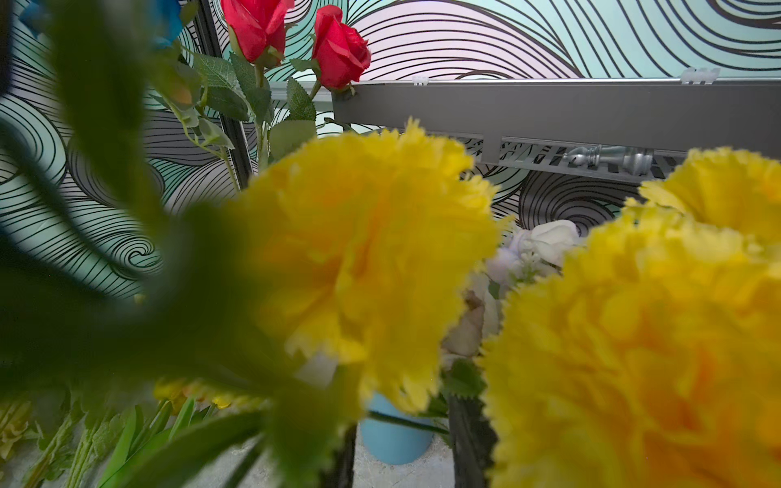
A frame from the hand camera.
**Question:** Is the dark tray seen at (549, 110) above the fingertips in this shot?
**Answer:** yes

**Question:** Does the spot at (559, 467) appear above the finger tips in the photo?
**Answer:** no

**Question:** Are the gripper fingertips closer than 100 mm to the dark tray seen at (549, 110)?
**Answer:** no

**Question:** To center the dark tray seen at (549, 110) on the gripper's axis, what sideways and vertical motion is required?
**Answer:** 116 mm right, 78 mm up

